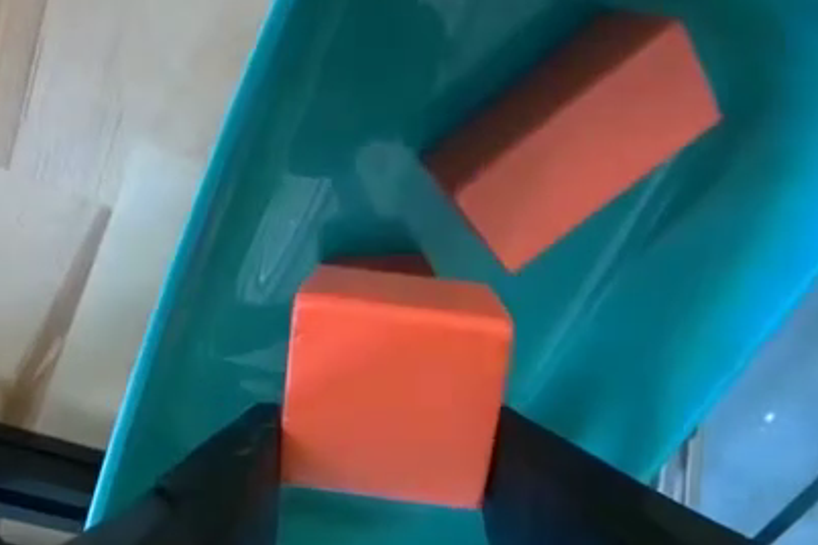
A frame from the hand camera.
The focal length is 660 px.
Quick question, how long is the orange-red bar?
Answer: 6.1cm
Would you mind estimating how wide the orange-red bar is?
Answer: 3.6cm
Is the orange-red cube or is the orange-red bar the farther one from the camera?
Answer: The orange-red bar
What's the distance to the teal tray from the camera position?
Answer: 18.1cm
